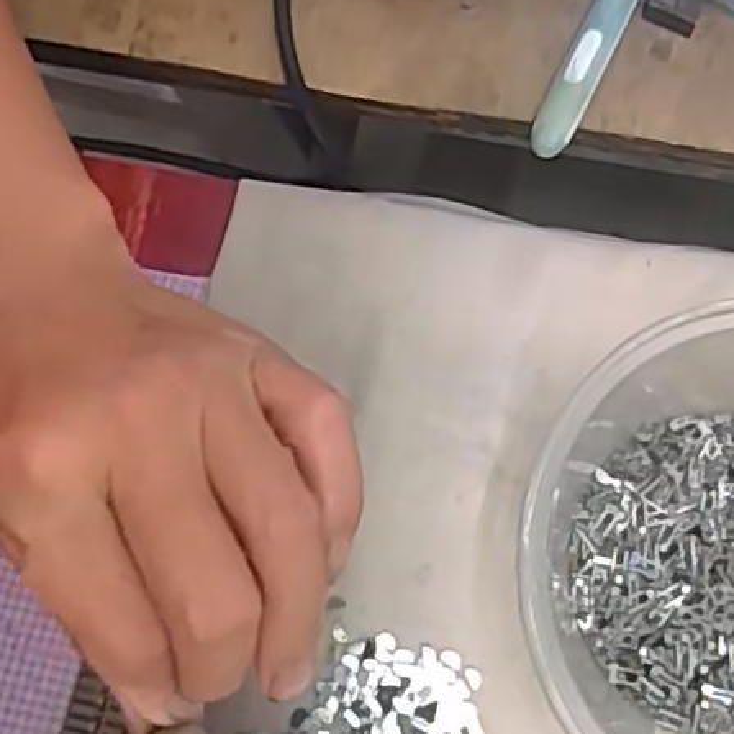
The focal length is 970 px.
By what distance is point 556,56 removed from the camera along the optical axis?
321mm

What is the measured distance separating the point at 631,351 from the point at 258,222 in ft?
0.518

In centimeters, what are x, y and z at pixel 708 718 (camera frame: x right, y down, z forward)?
(10.5, 10.8, 29.3)

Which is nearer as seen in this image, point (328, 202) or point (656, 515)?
point (656, 515)

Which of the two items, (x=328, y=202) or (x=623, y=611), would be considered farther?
(x=328, y=202)

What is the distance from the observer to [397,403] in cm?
32.9

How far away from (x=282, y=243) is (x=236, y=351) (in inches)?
5.17

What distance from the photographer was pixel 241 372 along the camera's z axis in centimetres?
22.5

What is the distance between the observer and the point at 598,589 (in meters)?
0.296

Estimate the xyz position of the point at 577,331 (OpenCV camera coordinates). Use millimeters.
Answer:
(73, -12, 328)

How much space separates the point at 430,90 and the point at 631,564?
167mm

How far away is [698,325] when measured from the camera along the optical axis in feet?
0.844

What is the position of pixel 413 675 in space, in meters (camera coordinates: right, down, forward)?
(0.016, 0.095, 0.307)

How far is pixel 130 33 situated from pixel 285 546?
0.213 metres

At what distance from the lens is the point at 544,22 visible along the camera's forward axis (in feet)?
1.070

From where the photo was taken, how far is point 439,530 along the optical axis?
1.042 feet

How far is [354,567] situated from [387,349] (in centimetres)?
7.3

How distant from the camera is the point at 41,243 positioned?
0.825 feet

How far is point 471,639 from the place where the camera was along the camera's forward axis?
30.8 cm

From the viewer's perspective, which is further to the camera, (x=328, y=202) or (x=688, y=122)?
(x=328, y=202)
